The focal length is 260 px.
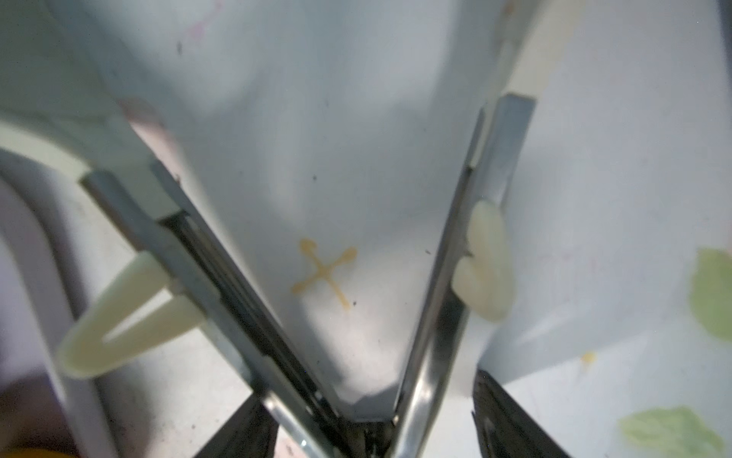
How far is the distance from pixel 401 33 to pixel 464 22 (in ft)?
0.05

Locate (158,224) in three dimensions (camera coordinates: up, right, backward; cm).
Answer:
(0.4, -5.3, -6.4)

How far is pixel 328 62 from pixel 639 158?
8.7 centimetres

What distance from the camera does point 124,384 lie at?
102 millimetres

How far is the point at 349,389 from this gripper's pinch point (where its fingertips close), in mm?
9

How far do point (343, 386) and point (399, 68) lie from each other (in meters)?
0.10

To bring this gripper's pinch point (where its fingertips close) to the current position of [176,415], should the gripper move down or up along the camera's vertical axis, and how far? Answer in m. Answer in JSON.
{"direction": "down", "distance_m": 0.017}

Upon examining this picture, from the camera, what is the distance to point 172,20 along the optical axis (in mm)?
65

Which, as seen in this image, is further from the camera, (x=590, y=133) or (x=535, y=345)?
(x=535, y=345)

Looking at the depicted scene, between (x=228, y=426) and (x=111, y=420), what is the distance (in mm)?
85

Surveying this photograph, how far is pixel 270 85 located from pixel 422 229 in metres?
0.06

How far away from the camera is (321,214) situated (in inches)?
3.10

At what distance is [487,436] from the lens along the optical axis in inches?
3.20

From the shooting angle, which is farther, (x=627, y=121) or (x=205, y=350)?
(x=205, y=350)

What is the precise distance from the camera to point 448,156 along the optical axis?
0.237ft

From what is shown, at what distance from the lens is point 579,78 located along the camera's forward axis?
0.215ft

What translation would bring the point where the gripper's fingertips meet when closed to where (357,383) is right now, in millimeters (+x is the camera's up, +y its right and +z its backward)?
(0, -5, -3)

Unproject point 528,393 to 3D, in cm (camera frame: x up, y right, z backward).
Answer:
(-5.3, 5.8, -9.6)

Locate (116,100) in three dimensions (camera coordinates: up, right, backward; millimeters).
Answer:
(36, -71, -71)

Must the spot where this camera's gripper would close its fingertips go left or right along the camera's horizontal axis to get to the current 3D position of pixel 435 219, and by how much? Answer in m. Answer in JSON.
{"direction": "right", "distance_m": 0.020}

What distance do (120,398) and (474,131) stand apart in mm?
160

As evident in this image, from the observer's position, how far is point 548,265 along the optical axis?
81 mm

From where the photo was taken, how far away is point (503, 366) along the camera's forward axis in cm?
9.2

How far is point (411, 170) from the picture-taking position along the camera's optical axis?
2.91 inches

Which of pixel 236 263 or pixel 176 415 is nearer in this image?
pixel 236 263
